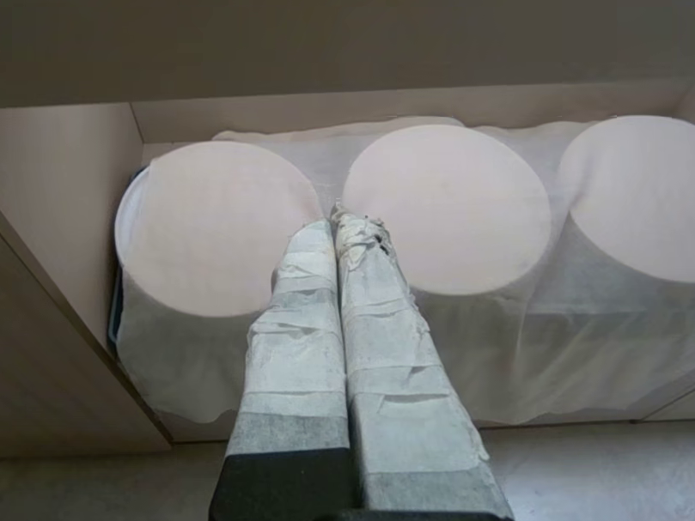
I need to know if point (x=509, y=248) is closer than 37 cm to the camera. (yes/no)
no
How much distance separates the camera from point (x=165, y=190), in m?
0.627 m
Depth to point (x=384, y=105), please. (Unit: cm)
74.0 cm
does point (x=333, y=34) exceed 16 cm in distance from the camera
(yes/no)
yes
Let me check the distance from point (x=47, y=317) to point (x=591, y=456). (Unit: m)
0.874 m
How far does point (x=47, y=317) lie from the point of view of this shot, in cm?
46.0 cm
